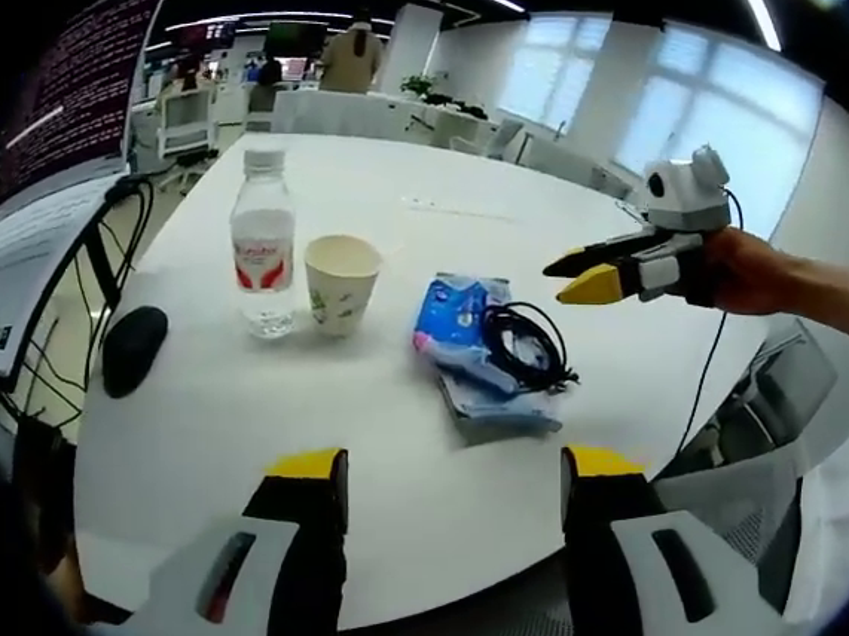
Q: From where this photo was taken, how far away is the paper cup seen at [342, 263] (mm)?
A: 272 mm
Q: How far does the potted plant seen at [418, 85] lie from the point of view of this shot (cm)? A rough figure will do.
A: 298 cm
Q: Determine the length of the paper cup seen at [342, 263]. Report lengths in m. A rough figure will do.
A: 0.09 m
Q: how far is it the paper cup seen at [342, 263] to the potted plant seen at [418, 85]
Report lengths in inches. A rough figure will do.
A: 150 in
